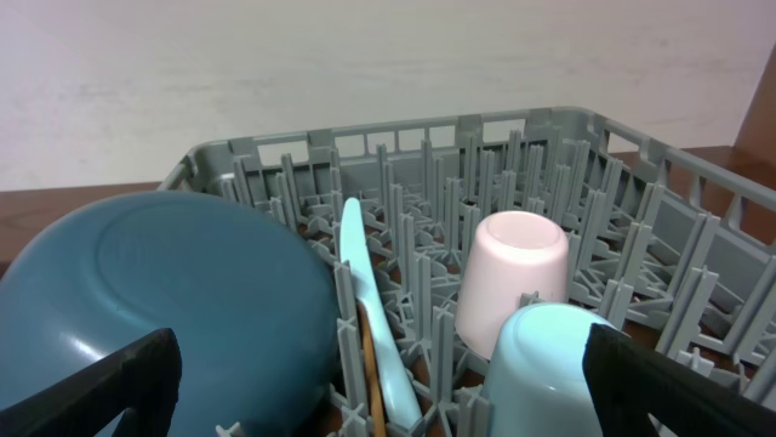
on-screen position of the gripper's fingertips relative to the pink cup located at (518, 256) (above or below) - below
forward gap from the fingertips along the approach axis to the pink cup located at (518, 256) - 13.0 centimeters
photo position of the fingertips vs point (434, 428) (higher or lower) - higher
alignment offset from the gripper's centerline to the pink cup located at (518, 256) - 7.8 centimeters to the right and 4.7 centimeters down
